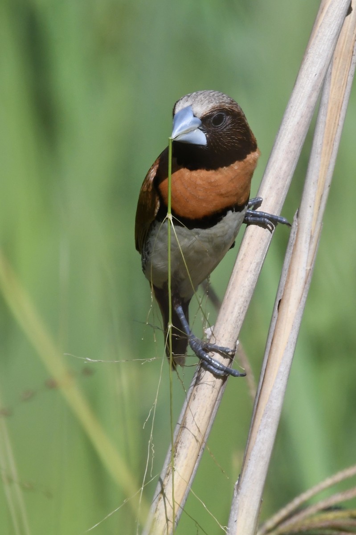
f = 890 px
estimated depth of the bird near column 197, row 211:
35.8 cm
